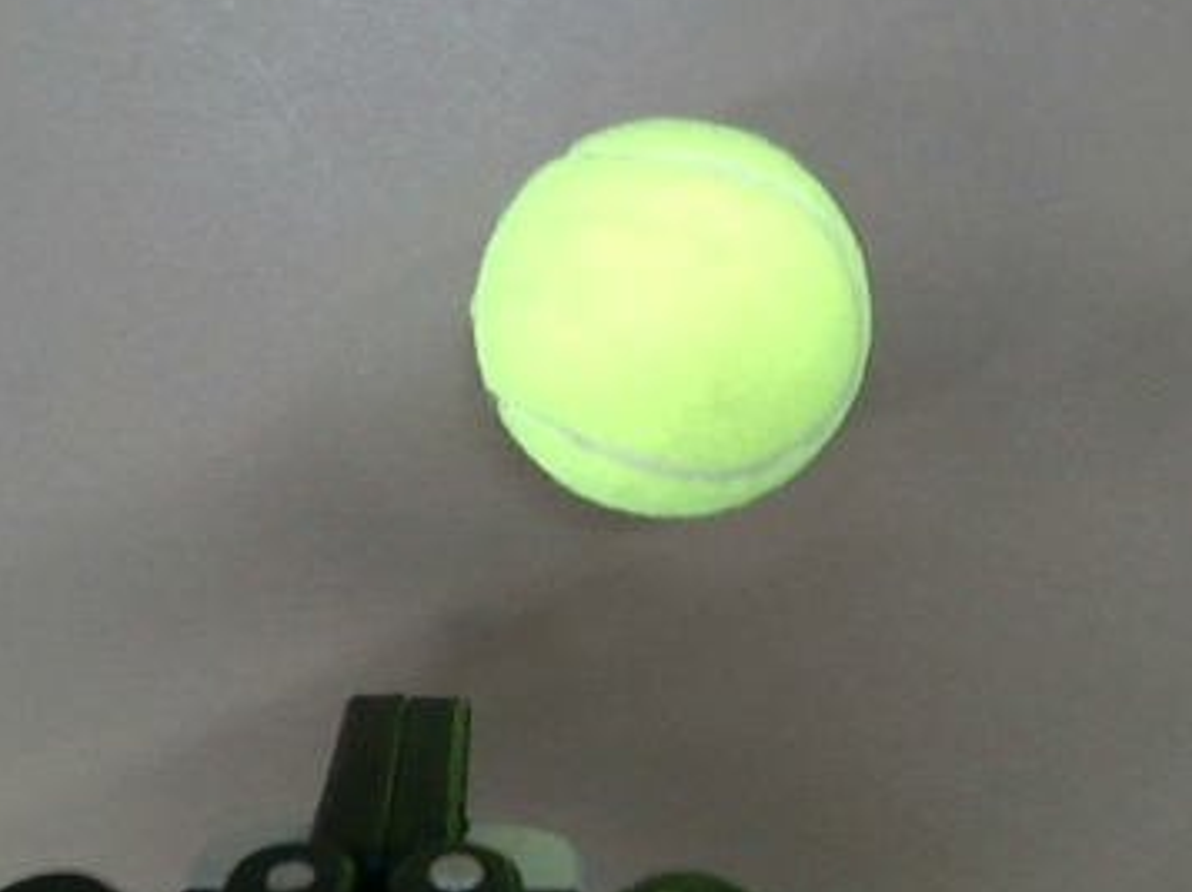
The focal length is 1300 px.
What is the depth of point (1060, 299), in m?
0.241
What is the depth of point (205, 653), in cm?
25.0
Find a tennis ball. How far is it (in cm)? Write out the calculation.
Position in the image: (669, 292)
Opposite edges: (532, 178), (811, 457)
Apparent size = sqrt((811 - 532)**2 + (457 - 178)**2) = 395 px
Real size ~ 6.2 cm
Distance = focal length * real size / apparent size = 1300 * 6.2 / 395 = 20.4 cm
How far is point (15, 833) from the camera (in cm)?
25.4
